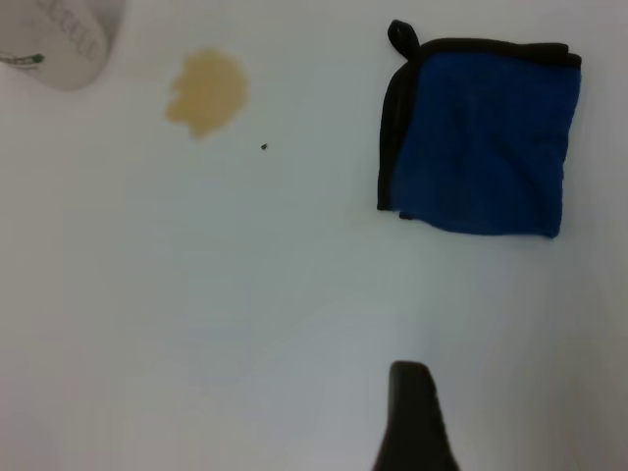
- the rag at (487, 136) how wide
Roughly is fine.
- approx. 0.11 meters
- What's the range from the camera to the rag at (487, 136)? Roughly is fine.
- approx. 0.36 meters
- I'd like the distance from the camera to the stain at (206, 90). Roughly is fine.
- approx. 0.40 meters
